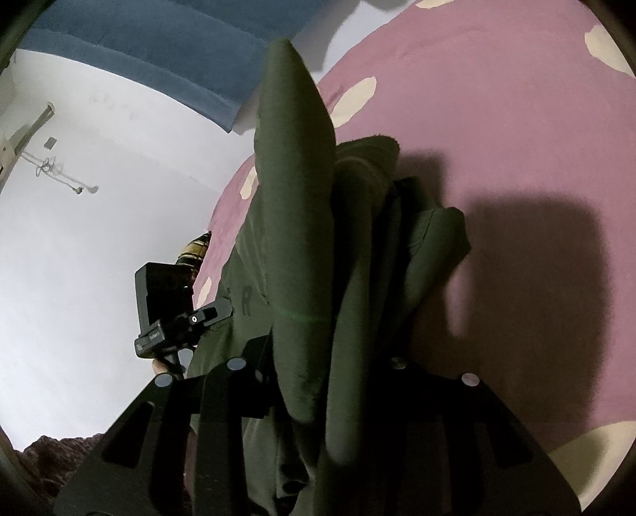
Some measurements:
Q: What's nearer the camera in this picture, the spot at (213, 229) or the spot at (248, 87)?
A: Pretty sure it's the spot at (248, 87).
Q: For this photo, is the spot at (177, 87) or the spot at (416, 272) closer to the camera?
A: Closer: the spot at (416, 272)
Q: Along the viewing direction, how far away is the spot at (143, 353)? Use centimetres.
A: Close to 21.1 cm.
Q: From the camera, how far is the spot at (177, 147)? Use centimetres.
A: That's 102.1 cm.
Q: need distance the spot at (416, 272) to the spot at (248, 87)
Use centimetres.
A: approx 72.2 cm
